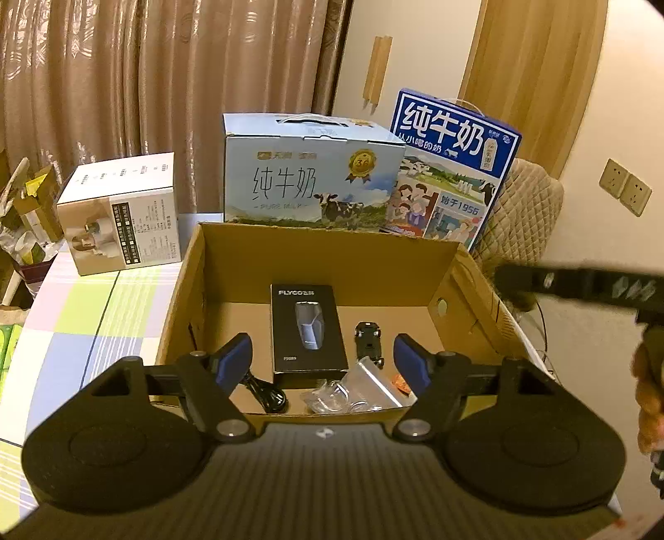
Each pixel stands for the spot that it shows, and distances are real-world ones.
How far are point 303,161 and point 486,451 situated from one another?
16.05 inches

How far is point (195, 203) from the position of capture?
137.3cm

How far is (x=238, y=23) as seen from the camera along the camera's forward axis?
3.017 feet

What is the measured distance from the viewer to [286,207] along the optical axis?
44.9 cm

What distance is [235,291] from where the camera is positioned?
15.30 inches

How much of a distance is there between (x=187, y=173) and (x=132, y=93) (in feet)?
1.531

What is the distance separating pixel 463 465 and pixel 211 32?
1.370 metres

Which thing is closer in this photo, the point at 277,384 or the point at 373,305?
the point at 277,384

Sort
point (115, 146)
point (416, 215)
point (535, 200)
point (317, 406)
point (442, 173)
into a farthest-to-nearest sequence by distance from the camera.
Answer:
point (115, 146) > point (535, 200) > point (416, 215) > point (442, 173) > point (317, 406)

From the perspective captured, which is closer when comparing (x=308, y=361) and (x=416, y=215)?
(x=308, y=361)

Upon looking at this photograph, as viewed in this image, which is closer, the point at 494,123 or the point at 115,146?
the point at 494,123

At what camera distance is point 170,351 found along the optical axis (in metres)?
0.208

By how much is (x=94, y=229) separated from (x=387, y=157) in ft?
1.453

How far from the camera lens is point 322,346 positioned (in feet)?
1.071

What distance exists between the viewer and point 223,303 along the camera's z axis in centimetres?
39.9

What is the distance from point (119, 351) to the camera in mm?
309

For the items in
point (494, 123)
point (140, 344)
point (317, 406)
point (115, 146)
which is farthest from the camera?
point (115, 146)

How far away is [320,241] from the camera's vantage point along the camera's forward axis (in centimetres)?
35.4

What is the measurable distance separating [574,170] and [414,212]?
0.627 metres

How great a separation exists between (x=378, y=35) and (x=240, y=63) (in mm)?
588

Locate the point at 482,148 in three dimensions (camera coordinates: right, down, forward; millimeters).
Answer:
(269, -195, 450)

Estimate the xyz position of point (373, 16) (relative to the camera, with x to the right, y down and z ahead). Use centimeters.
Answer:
(16.2, -81.4, 77.1)

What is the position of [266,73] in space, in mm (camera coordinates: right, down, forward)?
(-233, -766, 1064)
